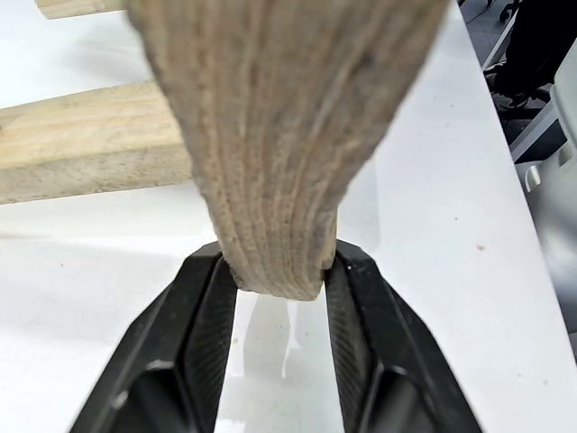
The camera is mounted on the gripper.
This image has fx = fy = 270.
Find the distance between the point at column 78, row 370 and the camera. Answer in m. 0.118 m.
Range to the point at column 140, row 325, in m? 0.060 m.
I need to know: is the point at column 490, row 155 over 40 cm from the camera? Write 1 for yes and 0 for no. 0
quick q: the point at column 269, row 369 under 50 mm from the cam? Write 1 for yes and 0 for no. 0
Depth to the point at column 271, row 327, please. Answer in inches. 5.1 in.
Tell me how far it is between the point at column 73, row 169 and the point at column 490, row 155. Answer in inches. 10.0 in.
